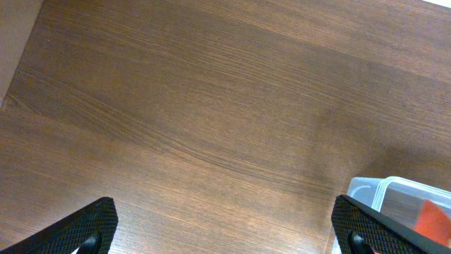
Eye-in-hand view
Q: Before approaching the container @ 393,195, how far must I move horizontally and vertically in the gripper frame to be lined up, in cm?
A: right: 29.3 cm; down: 21.0 cm
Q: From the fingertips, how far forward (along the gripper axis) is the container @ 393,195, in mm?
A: about 236 mm
